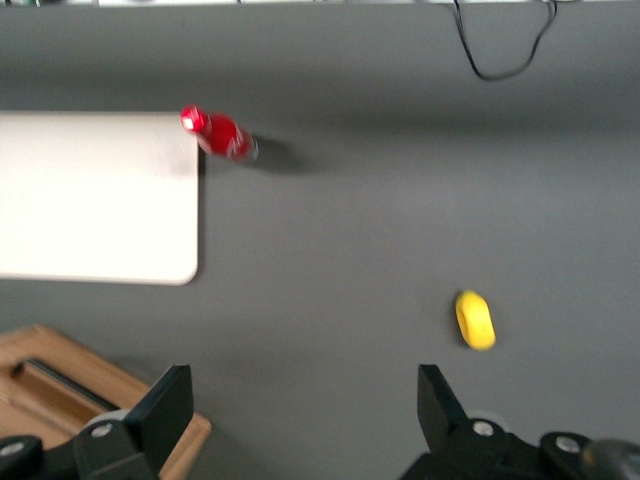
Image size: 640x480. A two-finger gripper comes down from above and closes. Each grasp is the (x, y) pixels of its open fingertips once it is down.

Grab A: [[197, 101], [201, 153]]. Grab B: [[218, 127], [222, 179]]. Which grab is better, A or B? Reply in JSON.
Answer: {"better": "A", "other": "finger_hits_object"}

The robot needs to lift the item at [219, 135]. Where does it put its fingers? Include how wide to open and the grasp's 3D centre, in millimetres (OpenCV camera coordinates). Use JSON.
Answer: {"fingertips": [[195, 144], [216, 112]], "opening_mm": 45, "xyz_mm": [-142, -134, 459]}

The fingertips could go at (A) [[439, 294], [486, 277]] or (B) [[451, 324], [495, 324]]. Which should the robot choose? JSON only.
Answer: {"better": "B", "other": "misses"}

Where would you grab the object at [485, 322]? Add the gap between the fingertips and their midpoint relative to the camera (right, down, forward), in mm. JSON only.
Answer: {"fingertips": [[451, 322], [491, 314]], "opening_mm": 61, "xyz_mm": [222, 118, 580]}

